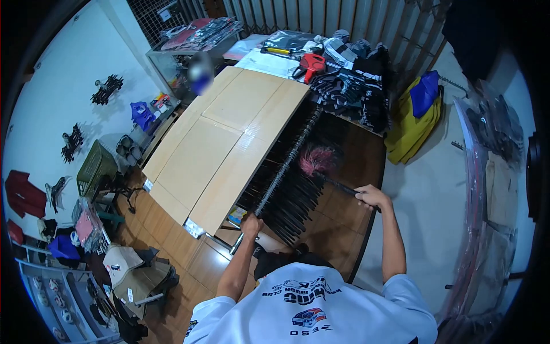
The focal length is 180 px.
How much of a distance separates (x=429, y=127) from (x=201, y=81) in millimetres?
1711

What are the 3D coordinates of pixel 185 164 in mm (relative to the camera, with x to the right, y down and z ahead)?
(-345, -47, 644)

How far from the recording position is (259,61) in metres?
0.837

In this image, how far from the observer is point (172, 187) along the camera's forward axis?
2.053 ft

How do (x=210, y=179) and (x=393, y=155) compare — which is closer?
(x=210, y=179)

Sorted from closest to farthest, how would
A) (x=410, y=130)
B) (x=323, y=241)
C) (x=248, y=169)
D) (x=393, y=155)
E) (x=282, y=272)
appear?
(x=282, y=272) < (x=248, y=169) < (x=410, y=130) < (x=393, y=155) < (x=323, y=241)

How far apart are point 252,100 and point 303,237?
1.181 m

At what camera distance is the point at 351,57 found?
26.99 inches

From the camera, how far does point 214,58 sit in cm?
99.7

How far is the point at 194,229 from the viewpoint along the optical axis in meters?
0.569

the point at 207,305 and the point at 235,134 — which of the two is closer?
the point at 207,305

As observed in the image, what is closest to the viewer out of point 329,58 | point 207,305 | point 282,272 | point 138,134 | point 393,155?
point 207,305

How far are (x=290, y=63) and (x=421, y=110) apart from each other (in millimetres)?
863

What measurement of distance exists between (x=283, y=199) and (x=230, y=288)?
1.662 ft

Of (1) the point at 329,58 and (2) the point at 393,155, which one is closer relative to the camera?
(1) the point at 329,58

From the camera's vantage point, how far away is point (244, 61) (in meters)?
0.848

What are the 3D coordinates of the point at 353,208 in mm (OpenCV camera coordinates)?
(755, 291, 1477)

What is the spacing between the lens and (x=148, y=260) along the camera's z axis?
1.399m

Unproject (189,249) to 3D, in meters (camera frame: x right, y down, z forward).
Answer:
(-0.807, 0.724, 1.489)

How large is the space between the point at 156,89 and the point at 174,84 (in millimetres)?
258

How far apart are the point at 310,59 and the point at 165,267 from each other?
2077 mm

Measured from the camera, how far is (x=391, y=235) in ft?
1.295

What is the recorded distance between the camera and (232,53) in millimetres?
1042
